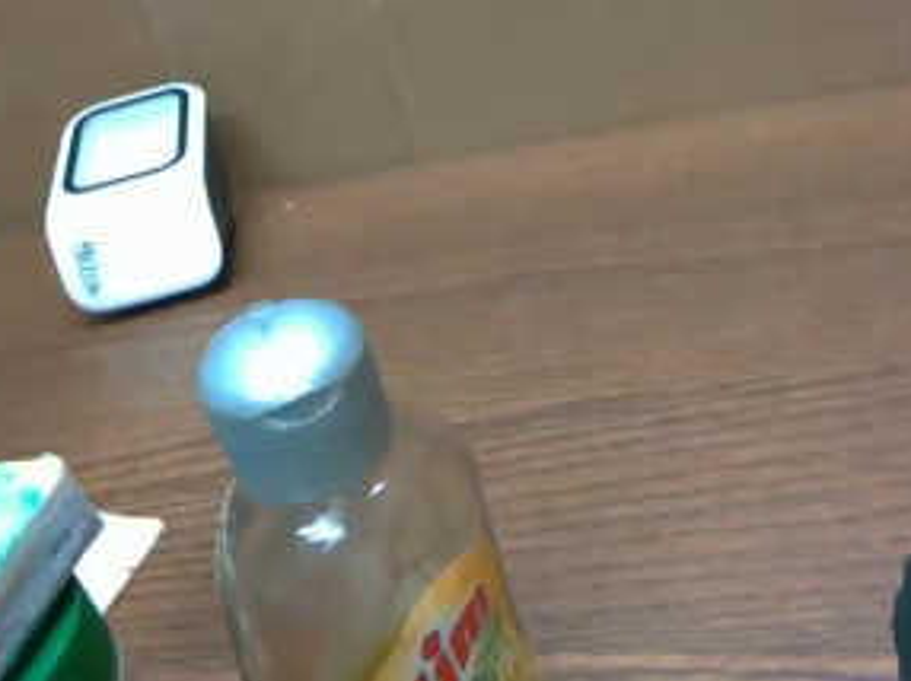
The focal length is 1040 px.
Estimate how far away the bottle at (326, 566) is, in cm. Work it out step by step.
Actual size ≈ 5.1 cm
Edges: (225, 597), (485, 520)
Size in pixels = √((485 - 225)² + (597 - 520)²) = 271 px
Depth = focal length · actual size / size in pixels = 1040 · 5.1 / 271 = 19.6 cm
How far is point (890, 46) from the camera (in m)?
0.568
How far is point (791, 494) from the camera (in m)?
0.335
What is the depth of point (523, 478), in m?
0.374
